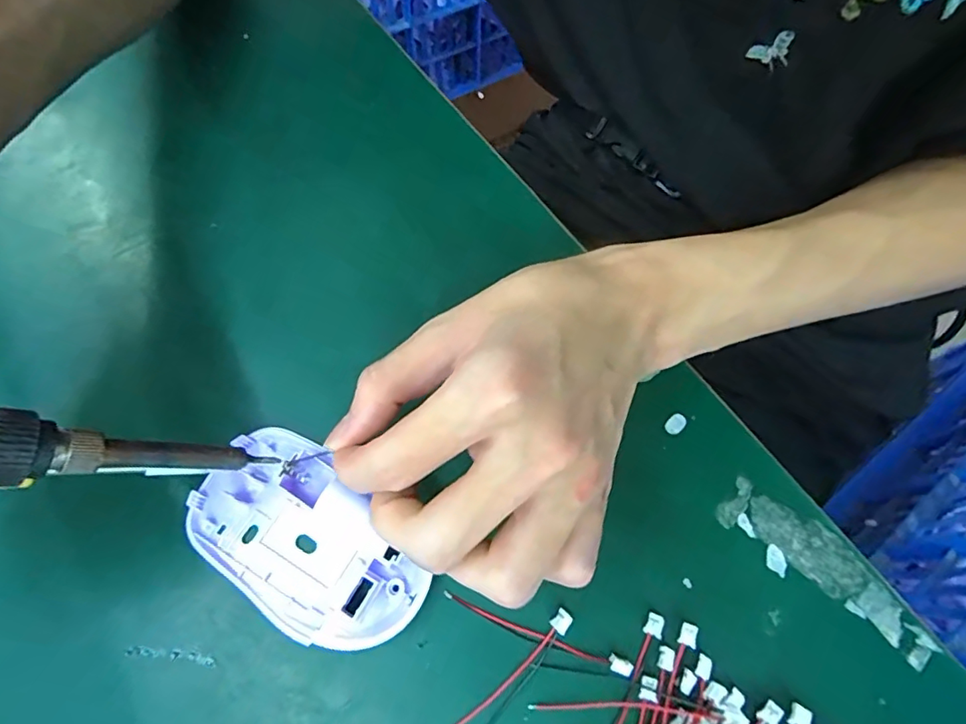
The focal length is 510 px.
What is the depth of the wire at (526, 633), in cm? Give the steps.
Edges: (445, 591), (609, 673)
True span ≈ 6.7 cm
Span in the image = sqrt((609 - 445)^2 + (673 - 591)^2) = 183 px
Depth = focal length * true span / span in the image = 510 * 6.7 / 183 = 18.7 cm
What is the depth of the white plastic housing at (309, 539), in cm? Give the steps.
Edges: (230, 442), (410, 622)
True span ≈ 9.5 cm
Span in the image = sqrt((410 - 230)^2 + (622 - 442)^2) = 255 px
Depth = focal length * true span / span in the image = 510 * 9.5 / 255 = 19.0 cm
